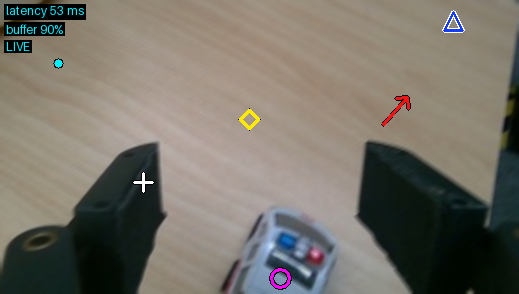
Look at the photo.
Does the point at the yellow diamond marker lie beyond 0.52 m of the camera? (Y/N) N
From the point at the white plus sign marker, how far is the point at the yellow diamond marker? 0.152 m
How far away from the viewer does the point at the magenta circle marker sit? 0.143 m
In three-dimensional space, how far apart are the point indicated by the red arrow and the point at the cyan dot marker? 0.252 m
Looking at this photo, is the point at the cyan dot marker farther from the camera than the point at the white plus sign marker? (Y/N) Y
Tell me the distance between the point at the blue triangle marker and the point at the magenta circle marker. 0.313 m
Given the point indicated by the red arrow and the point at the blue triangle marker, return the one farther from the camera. the point at the blue triangle marker
